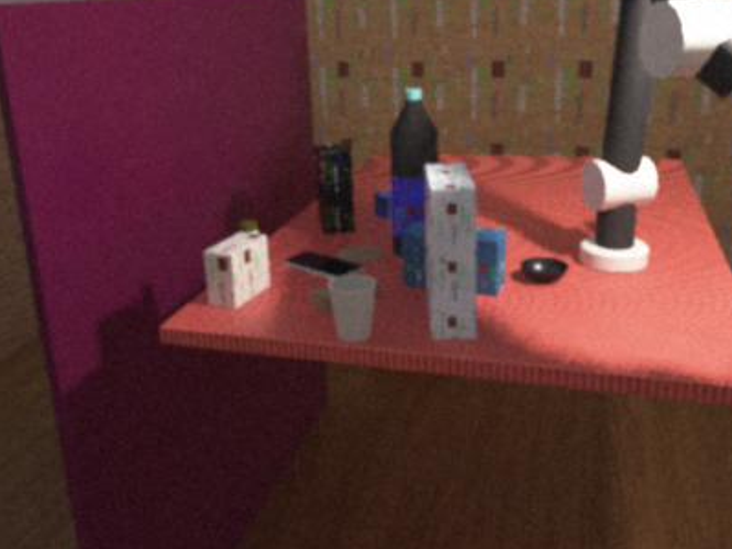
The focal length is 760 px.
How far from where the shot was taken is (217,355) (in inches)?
72.50

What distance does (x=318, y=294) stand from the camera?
1221mm

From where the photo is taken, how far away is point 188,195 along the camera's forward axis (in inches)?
64.56

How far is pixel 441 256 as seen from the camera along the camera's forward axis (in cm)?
106.7

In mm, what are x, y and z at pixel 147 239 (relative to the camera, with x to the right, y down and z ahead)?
(-436, -70, 1501)

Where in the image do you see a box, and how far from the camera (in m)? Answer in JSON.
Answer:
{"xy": [334, 188], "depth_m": 1.553}

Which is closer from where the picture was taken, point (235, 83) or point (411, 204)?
point (411, 204)

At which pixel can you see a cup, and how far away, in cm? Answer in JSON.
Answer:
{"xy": [353, 305], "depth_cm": 109.0}

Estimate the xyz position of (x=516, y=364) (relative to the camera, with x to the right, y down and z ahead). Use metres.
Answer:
(0.202, 0.120, 1.043)

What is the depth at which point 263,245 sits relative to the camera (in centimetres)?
129.2

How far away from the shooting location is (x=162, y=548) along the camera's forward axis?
5.460 ft

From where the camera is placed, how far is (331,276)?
4.413 ft

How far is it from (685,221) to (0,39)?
1.319 m

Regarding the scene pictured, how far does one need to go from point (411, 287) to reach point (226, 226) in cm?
68.8

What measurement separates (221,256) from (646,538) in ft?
4.704

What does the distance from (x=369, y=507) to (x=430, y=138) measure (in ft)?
3.975

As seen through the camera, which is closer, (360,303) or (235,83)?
(360,303)

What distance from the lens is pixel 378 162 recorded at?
7.184 feet

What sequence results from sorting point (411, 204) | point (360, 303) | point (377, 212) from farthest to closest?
point (377, 212) > point (411, 204) > point (360, 303)
